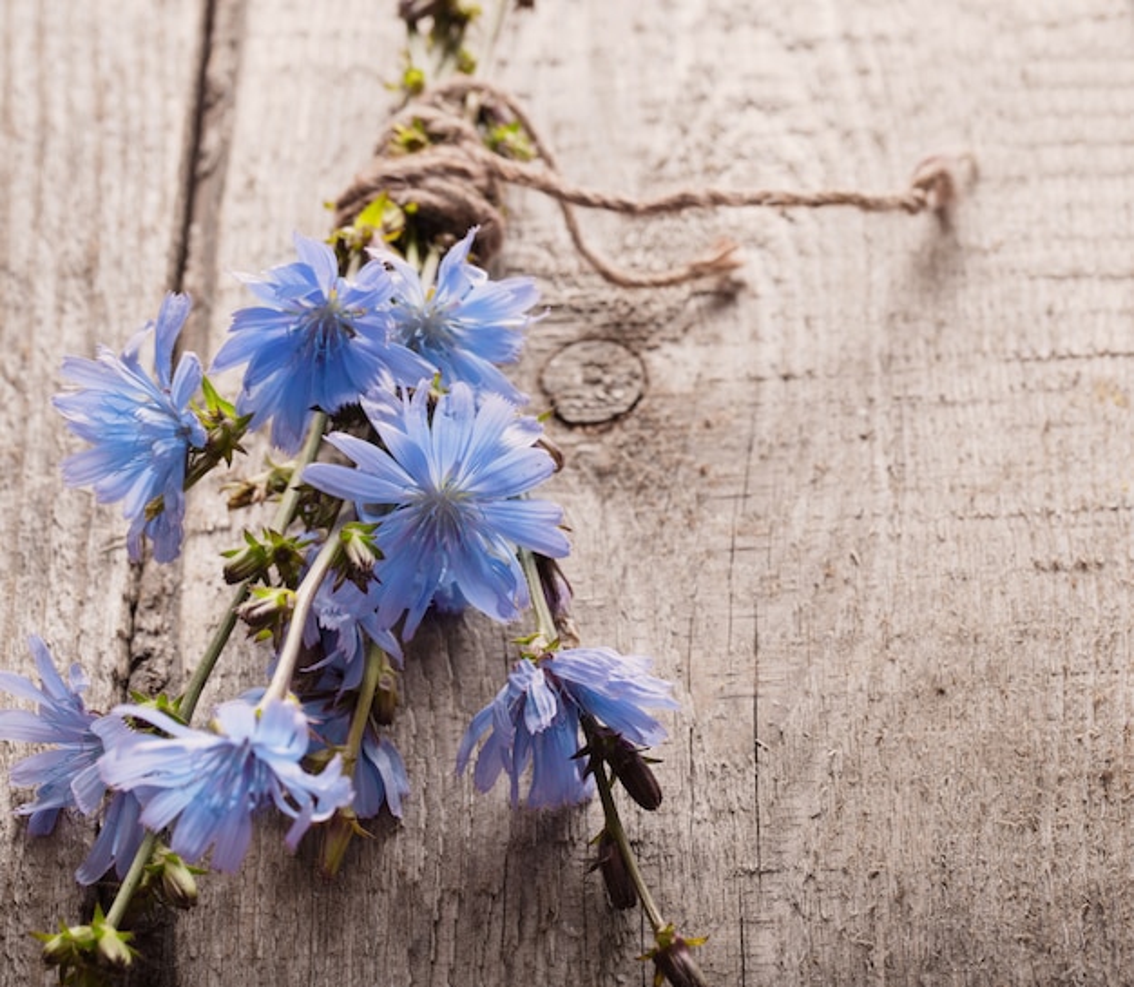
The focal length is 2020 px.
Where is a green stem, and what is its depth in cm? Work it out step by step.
Position in the image: (216, 654)
Edge pixels: (107, 922), (321, 412)
Apparent span = sqrt((321 - 107)**2 + (922 - 412)**2) = 553 px
Actual span ~ 7.6 cm
Depth = focal length * actual span / apparent span = 2020 * 7.6 / 553 = 27.8 cm
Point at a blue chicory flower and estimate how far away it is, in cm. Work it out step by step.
Position in the image: (138, 430)
Edge pixels: (138, 558), (165, 297)
Apparent span = sqrt((165 - 138)**2 + (558 - 297)**2) = 262 px
Actual span ~ 3.7 cm
Depth = focal length * actual span / apparent span = 2020 * 3.7 / 262 = 28.5 cm
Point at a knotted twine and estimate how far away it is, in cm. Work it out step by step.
Position in the image: (482, 174)
Edge pixels: (368, 169), (944, 212)
Apparent span = sqrt((944 - 368)**2 + (212 - 169)**2) = 578 px
Actual span ~ 10.0 cm
Depth = focal length * actual span / apparent span = 2020 * 10.0 / 578 = 34.9 cm
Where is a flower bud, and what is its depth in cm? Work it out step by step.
Position in the image: (624, 765)
Edge pixels: (587, 727), (660, 804)
Apparent span = sqrt((660 - 587)**2 + (804 - 727)**2) = 106 px
Actual span ~ 1.5 cm
Depth = focal length * actual span / apparent span = 2020 * 1.5 / 106 = 28.6 cm
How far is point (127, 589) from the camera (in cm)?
32.8
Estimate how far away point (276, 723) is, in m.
0.25
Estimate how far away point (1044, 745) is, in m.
0.31
